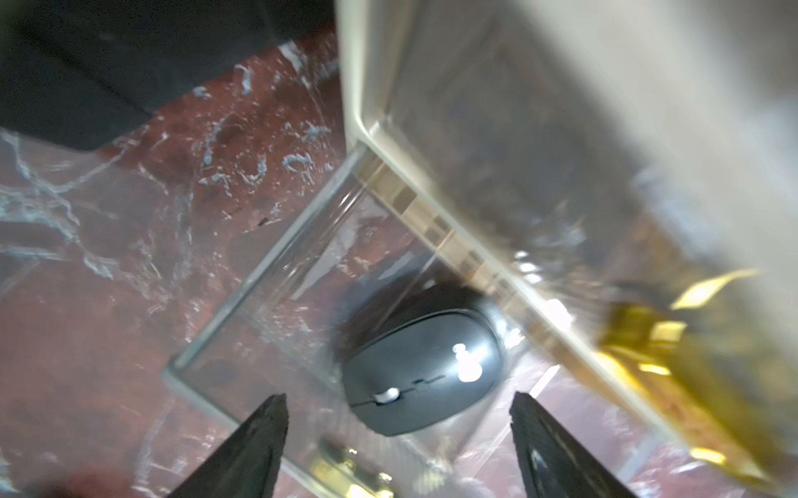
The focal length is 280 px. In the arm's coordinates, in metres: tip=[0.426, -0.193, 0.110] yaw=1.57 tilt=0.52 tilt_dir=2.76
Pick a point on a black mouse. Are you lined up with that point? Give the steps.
Black mouse: at (430, 365)
Going straight down, the gripper lands at: (378, 352)
Offset right in the image ≈ 0.026 m
Offset up in the image ≈ -0.006 m
Image right, in the arm's axes = (cos(yaw), sin(yaw)) = (cos(1.57), sin(1.57)) = (0.001, 1.000)
Image up, in the arm's axes = (-sin(yaw), cos(yaw)) = (-1.000, 0.001)
Move = offset right × image right + offset up × image up = 0.026 × (0.001, 1.000) + (-0.006) × (-1.000, 0.001) = (0.006, 0.026) m
Target = tip + move = (0.426, -0.193) + (0.006, 0.026) = (0.432, -0.167) m
Length of the move = √(0.006² + 0.026²) = 0.027 m
Lined up (within 0.02 m)? 0.027 ≥ 0.02, so no
